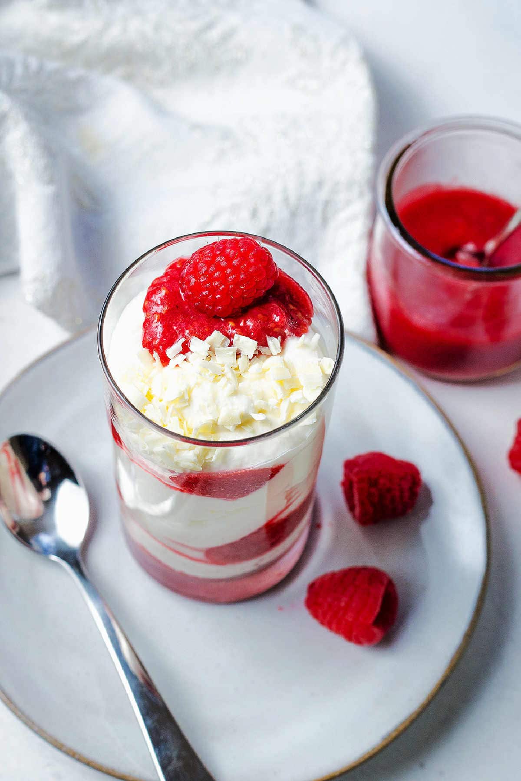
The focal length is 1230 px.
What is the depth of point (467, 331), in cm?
43.1
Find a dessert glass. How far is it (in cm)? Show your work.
Position in the image: (248, 475)
Edges: (217, 600), (223, 231)
Size in the image = √((223 - 217)² + (600 - 231)²) = 369 px
Actual size ≈ 10.3 cm
Depth = focal length × actual size / size in the image = 1230 × 10.3 / 369 = 34.3 cm
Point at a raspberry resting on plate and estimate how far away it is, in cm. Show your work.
Position in the image: (354, 604)
Edges: (307, 593), (397, 612)
Size in the image = √((397 - 307)² + (612 - 593)²) = 92 px
Actual size ≈ 2.8 cm
Depth = focal length × actual size / size in the image = 1230 × 2.8 / 92 = 37.4 cm
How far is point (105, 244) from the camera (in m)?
0.458
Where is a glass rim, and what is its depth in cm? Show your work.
Position in the image: (243, 439)
Edges: (97, 338), (341, 347)
Size in the image = √((341 - 97)² + (347 - 338)²) = 244 px
Actual size ≈ 6.2 cm
Depth = focal length × actual size / size in the image = 1230 × 6.2 / 244 = 31.3 cm
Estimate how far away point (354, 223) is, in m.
0.463
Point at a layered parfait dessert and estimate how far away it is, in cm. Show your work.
Position in the image: (218, 409)
Edges: (215, 600), (221, 234)
Size in the image = √((221 - 215)² + (600 - 234)²) = 366 px
Actual size ≈ 9.6 cm
Depth = focal length × actual size / size in the image = 1230 × 9.6 / 366 = 32.3 cm
